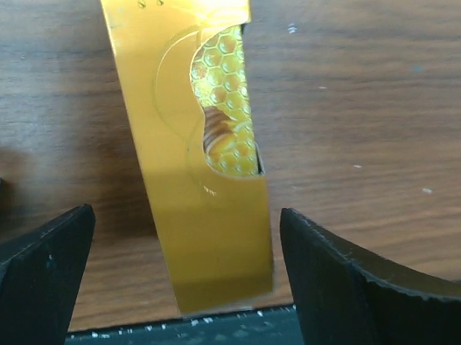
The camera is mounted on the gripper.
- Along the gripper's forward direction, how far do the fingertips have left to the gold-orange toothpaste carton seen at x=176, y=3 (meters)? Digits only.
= 0.012
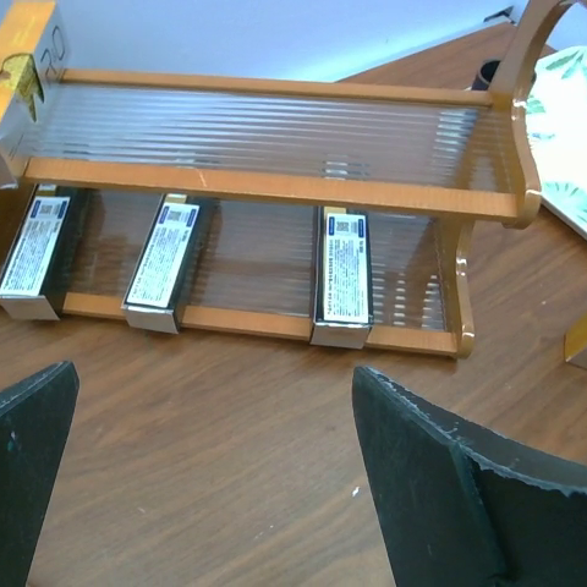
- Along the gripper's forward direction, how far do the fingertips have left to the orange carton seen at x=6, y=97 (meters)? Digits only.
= 0.260
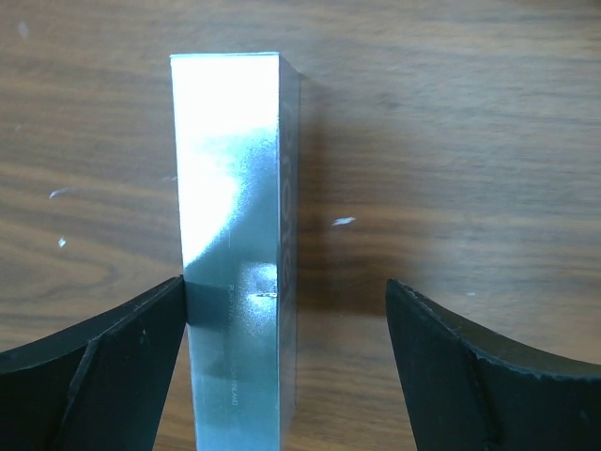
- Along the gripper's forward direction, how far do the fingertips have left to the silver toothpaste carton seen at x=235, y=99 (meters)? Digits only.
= 0.032
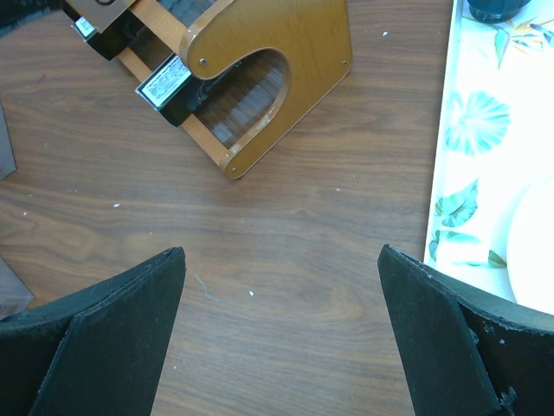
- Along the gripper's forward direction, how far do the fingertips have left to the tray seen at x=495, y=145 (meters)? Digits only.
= 0.172
